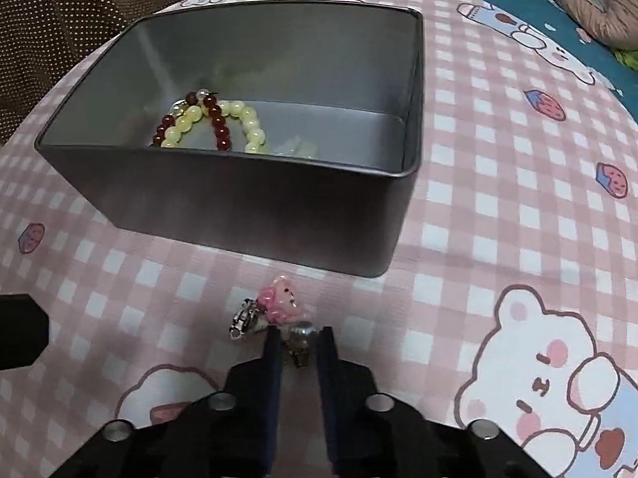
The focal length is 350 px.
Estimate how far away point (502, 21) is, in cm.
21.1
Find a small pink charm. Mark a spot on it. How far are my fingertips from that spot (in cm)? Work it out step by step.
Where the fingertips would meet: pixel (300, 346), depth ≈ 12.9 cm
Small pink charm: pixel (277, 302), depth ≈ 13.4 cm
Forward = object depth − fingertip depth = 13.4 − 12.9 = 0.5 cm
Right of the fingertips ≈ -0.9 cm
Down from the fingertips ≈ -1.7 cm
Total distance = √(forward² + right² + down²) = √(0.5² + (-0.9)² + (-1.7)²) = 2.0 cm
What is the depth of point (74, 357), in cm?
13.6
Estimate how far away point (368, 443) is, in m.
0.068
